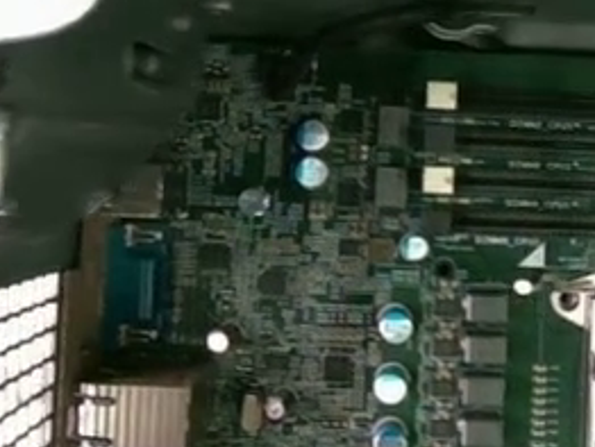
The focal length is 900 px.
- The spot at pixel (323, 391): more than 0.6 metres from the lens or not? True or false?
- false
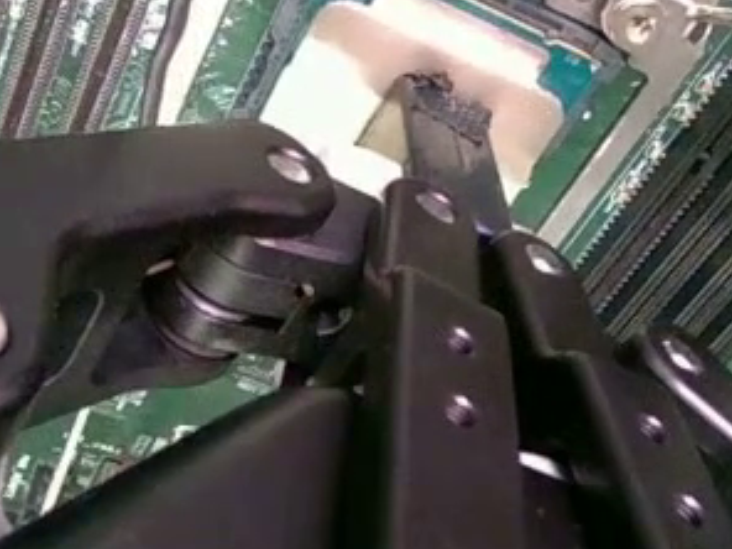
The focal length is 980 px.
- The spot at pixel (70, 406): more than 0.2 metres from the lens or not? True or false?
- false
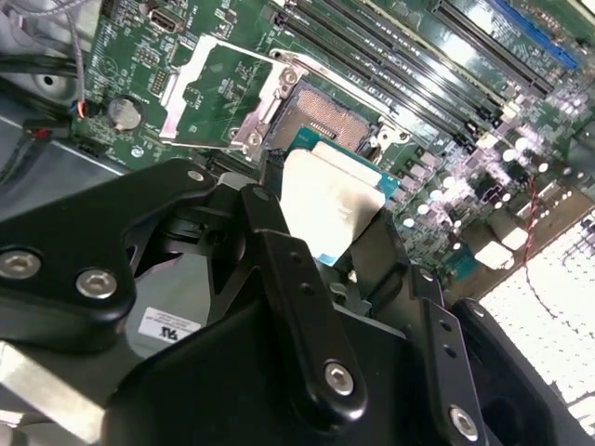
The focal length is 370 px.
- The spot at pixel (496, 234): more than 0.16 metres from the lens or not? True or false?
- true
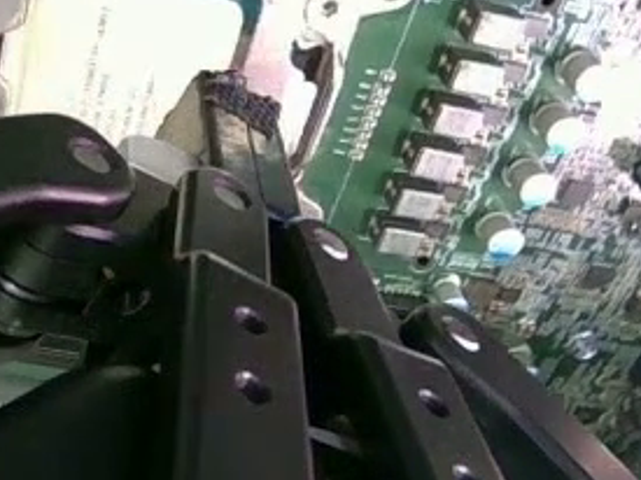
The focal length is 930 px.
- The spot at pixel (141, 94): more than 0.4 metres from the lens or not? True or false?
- false
